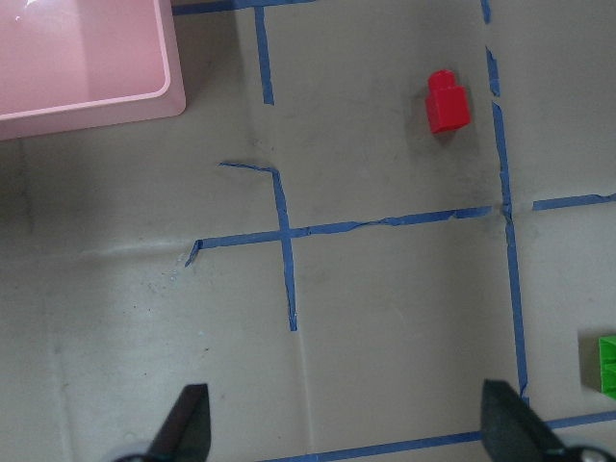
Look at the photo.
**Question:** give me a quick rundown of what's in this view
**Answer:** A wrist or gripper camera looks down at a grey-beige surface marked with blue lines. There's a small red block toward the upper right, part of a pink container in the top left corner, and a green object cut off at the right edge. Two dark gripper fingers show at the bottom.

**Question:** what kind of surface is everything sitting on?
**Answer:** A flat, smooth, grey-beige surface with some scuffs and lines marked across it.

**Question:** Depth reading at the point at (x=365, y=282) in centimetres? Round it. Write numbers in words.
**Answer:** Forty-seven centimetres.

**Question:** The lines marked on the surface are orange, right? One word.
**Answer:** Blue

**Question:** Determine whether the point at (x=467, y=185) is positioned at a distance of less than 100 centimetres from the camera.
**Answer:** Yes.

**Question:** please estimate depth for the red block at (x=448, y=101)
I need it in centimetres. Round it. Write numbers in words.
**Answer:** Forty-four centimetres.

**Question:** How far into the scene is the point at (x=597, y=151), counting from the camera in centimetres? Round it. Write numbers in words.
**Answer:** Forty-eight centimetres.

